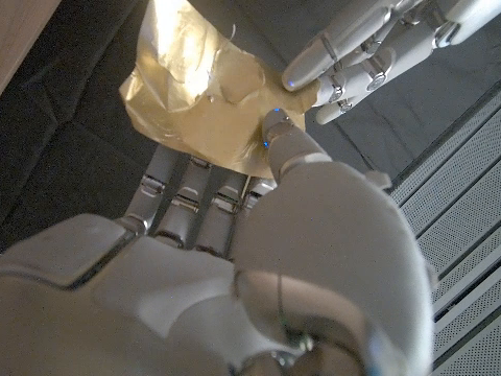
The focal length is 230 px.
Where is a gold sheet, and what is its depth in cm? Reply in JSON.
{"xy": [200, 90], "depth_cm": 12.8}
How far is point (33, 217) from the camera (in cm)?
55.8
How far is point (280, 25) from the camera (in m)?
0.499
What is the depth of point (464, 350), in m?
1.012
